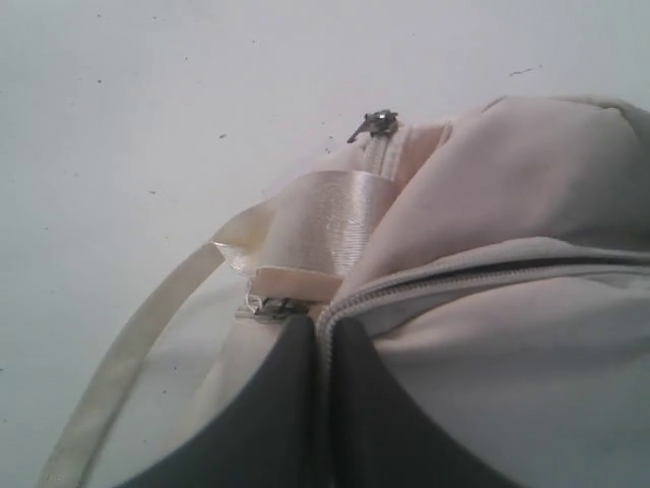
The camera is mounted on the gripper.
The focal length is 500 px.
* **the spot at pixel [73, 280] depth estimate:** 27.4cm
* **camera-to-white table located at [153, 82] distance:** 33.6cm
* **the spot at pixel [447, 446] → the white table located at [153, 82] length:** 32.2cm
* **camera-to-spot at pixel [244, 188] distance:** 32.3cm
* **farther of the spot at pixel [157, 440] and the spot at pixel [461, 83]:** the spot at pixel [461, 83]
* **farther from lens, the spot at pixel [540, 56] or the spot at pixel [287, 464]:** the spot at pixel [540, 56]
